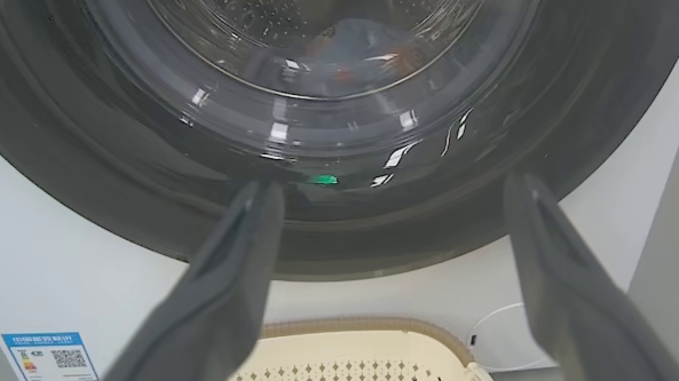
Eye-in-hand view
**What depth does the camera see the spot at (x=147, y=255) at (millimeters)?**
approximately 468 mm

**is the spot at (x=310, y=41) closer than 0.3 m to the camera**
no

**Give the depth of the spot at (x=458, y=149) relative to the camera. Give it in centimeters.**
approximately 38.8 cm

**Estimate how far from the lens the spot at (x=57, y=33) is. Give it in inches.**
approximately 13.5 in

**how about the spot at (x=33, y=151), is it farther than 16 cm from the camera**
yes

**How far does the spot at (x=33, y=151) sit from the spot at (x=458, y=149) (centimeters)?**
approximately 27.2 cm

